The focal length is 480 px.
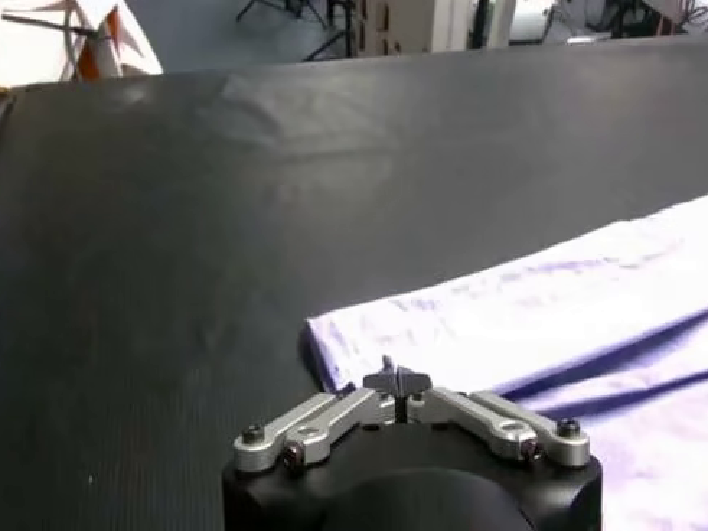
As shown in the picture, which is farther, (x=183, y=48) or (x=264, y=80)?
(x=183, y=48)

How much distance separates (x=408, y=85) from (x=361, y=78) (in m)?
0.06

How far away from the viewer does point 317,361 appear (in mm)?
272

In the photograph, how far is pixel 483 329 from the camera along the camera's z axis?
0.909 feet

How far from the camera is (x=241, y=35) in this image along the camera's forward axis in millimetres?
2823

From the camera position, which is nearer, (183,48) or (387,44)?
(387,44)

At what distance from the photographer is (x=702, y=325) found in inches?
11.00

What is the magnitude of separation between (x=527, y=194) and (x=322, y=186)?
171 mm

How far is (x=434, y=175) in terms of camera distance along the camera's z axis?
408mm

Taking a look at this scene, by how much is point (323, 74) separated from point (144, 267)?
1.075 feet

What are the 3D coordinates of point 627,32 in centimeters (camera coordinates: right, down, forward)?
(124.9, -106.0, 208.4)

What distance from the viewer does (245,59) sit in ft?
8.42

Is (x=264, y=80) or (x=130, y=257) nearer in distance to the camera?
(x=130, y=257)

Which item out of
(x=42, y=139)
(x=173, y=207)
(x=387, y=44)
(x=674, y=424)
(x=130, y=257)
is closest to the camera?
(x=674, y=424)

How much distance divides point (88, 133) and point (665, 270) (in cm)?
49.5

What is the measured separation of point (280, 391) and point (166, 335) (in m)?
0.08

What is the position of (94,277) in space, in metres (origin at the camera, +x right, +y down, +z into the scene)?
(-0.172, 0.008, 0.321)

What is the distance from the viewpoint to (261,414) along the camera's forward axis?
0.25 metres

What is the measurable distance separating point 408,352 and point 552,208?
0.19 meters

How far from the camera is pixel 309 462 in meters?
0.15

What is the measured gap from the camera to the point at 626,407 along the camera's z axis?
0.792 ft

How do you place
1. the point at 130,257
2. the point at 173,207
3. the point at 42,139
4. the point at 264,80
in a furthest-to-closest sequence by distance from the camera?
the point at 264,80 → the point at 42,139 → the point at 173,207 → the point at 130,257

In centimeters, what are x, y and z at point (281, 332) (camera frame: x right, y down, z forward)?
(-4.3, 4.0, 28.9)
